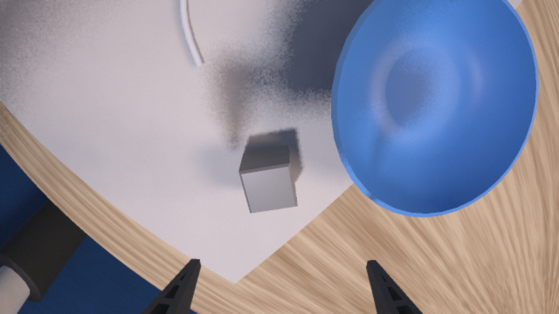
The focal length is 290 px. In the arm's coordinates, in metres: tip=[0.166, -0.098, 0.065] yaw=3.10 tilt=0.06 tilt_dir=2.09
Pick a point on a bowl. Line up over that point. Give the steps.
Bowl: pixel (433, 101)
Going straight down, the gripper lands at: (281, 208)
Error right in the image ≈ 0.102 m
Error up in the image ≈ 0.062 m
Image right, in the arm's axes = (cos(yaw), sin(yaw)) = (cos(3.10), sin(3.10)) = (-0.999, 0.042)
Image up, in the arm's axes = (-sin(yaw), cos(yaw)) = (-0.042, -0.999)
Move = error right × image right + error up × image up = 0.102 × (-0.999, 0.042) + 0.062 × (-0.042, -0.999) = (-0.105, -0.058) m
Goal = tip + move = (0.166, -0.098) + (-0.105, -0.058) = (0.061, -0.156) m
Length of the move = √((-0.105)² + (-0.058)²) = 0.120 m
Lined up to begin with (within 0.02 m)? 0.120 ≥ 0.02, so no
